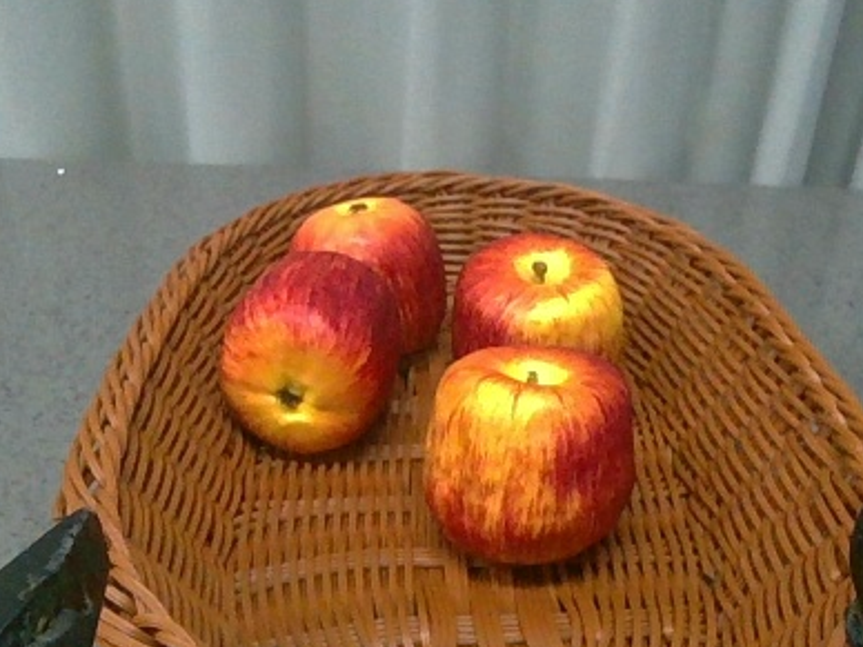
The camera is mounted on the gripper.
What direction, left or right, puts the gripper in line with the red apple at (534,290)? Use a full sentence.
The side of the gripper that the red apple at (534,290) is on is the right.
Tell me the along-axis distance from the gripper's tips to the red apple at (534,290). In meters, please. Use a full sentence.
Looking down the gripper's axis, the fingertips are behind the red apple at (534,290) by 0.226 meters.
